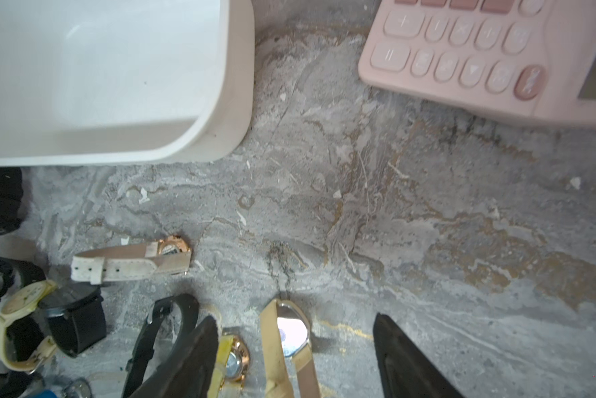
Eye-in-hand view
Which direction, left or right, in the image should the cream watch at [38, 288] be carried to place it onto the pink calculator at [528, 62]? -> right
Moving straight from the camera at a steady speed, which of the cream watch at [38, 288] or the pink calculator at [528, 62] would be reached later? -> the cream watch
With x increasing to the right across the image, is the x-coordinate of the cream watch at [38, 288] greater than that of the pink calculator at [528, 62]? -> no
Would a stick that only spans the distance from the camera to the cream watch at [38, 288] be long enough to touch the pink calculator at [528, 62] from the camera? -> yes
